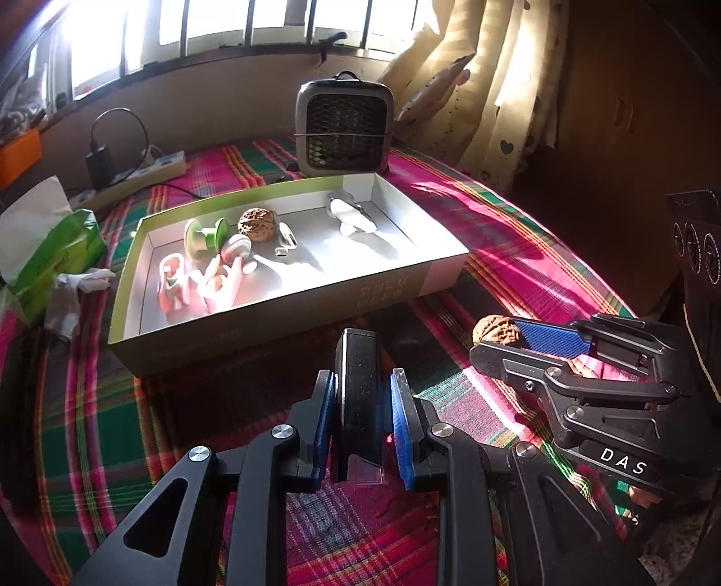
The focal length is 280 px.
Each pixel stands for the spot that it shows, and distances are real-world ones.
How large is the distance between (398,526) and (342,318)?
4.98 inches

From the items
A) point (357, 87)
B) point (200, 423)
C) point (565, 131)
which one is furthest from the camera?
point (565, 131)

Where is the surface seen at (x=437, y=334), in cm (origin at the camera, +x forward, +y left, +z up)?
(18.3, -5.3, -1.9)

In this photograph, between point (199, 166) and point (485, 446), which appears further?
point (199, 166)

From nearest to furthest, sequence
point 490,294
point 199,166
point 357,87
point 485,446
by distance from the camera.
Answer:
point 485,446 < point 490,294 < point 357,87 < point 199,166

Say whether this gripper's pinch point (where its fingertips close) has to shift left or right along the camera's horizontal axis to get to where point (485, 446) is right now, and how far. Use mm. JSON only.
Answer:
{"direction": "right", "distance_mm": 40}

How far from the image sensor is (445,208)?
31.4cm

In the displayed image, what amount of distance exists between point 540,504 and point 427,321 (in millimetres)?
151

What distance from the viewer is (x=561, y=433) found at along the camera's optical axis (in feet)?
0.241

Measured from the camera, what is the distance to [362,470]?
0.086 m

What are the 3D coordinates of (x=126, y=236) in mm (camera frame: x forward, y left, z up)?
(223, 263, 79)

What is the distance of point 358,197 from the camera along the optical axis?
11.20 inches

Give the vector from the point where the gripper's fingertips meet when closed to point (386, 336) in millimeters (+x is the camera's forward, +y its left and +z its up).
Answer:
(47, -17, 16)

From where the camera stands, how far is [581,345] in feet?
0.388

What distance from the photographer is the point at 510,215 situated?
0.335 metres

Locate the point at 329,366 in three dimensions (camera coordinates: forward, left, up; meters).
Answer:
(0.158, 0.017, -0.035)

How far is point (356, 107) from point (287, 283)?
0.227 m

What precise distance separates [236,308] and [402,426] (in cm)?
9.6

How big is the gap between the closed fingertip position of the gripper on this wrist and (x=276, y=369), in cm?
5.2

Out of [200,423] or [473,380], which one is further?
[473,380]

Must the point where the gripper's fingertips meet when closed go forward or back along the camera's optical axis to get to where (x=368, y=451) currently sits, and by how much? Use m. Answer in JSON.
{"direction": "back", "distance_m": 0.040}

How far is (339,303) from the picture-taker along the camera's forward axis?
164mm

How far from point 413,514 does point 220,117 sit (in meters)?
0.674

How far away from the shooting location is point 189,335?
0.125 meters

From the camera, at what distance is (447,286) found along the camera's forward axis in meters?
0.209

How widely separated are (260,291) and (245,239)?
0.043 meters

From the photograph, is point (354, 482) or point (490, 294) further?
point (490, 294)
